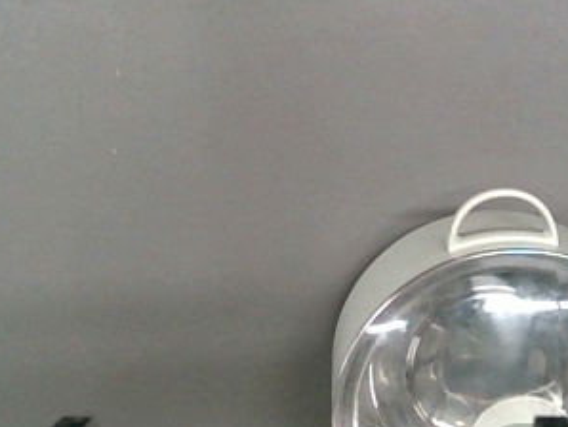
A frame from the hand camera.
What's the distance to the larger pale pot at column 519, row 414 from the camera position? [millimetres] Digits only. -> 438
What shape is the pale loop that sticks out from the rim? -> It is a D-shaped loop with a rounded arch.
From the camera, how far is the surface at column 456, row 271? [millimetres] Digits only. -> 472
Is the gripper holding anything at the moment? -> No, the gripper doesn't appear to be holding anything.
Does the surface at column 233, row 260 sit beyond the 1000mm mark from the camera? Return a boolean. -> false
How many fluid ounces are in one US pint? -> One US pint is 16 US fluid ounces.
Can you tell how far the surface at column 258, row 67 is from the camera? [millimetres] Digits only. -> 579
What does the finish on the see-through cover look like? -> Smooth and glossy, with bright reflections
